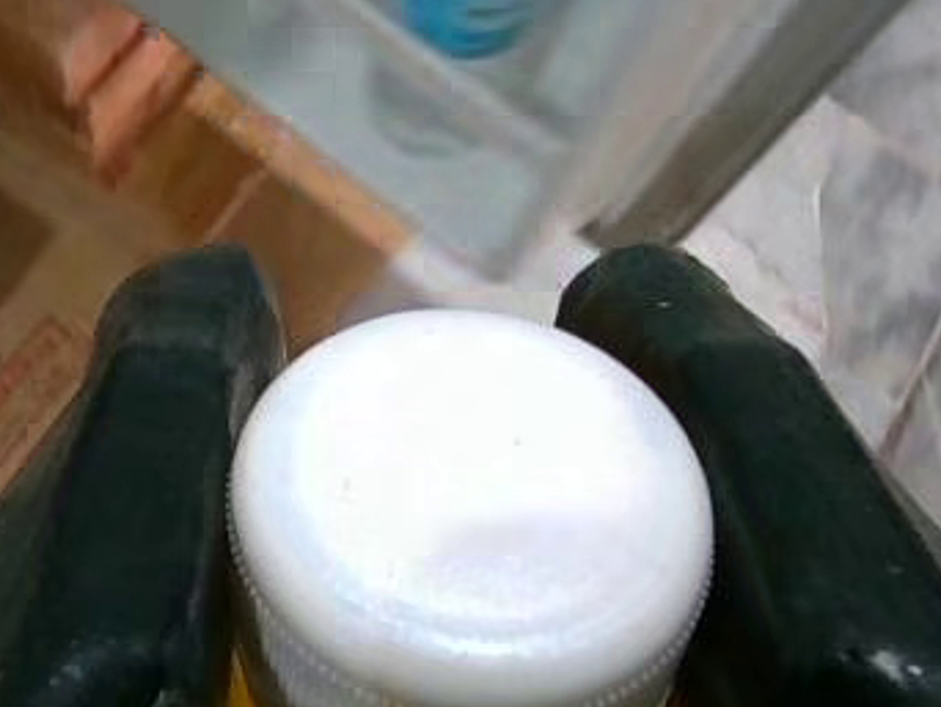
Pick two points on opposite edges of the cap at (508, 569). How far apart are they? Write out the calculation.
Real size ≈ 2.6 cm
Opposite edges: (240, 569), (708, 569)
Size in the image = 708 − 240 = 468 px
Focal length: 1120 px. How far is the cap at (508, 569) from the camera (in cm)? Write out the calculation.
Distance = focal length × real size / size in the image = 1120 × 2.6 / 468 = 6.2 cm
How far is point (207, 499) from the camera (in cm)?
6.5
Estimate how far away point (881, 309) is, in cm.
90.4
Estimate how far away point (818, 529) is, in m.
0.062
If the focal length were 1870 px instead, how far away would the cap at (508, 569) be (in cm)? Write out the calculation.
Distance = focal length × real size / size in the image = 1870 × 2.6 / 468 = 10.4 cm
